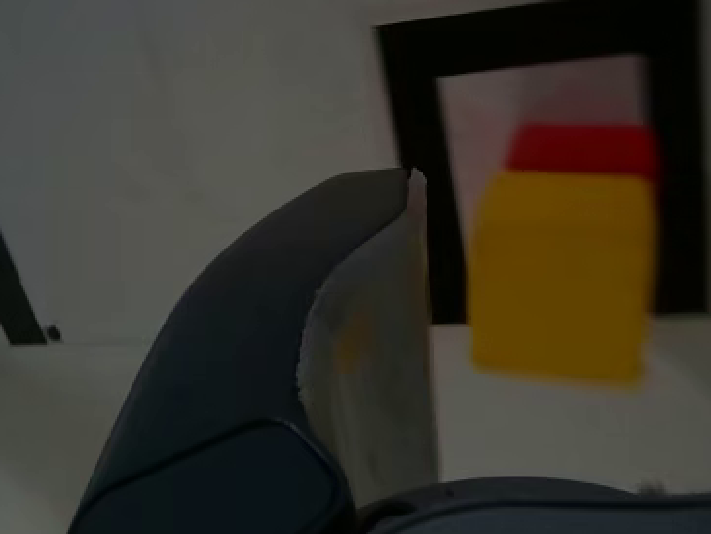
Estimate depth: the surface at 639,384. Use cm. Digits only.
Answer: 26.1
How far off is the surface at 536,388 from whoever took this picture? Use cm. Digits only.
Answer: 27.4
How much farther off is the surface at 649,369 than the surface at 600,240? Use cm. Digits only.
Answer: 7.7
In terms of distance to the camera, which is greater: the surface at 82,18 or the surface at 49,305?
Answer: surface at 49,305
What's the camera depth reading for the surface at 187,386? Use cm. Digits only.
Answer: 7.9
